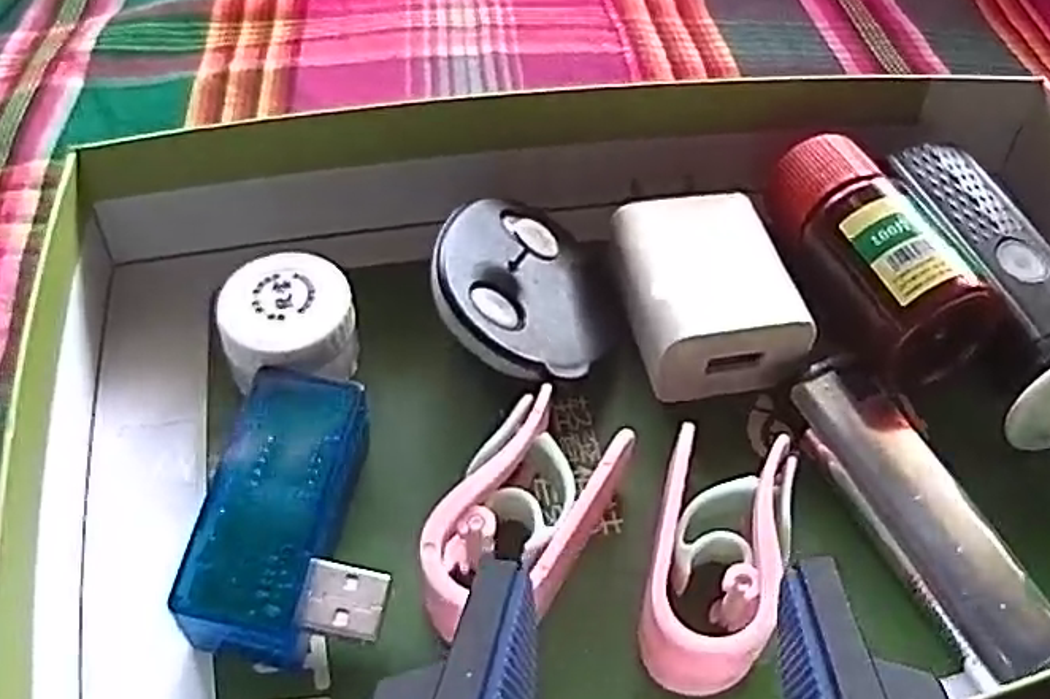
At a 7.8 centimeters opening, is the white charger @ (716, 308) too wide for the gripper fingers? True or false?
false
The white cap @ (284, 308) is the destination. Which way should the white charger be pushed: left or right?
left
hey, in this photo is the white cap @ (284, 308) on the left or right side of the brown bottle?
left
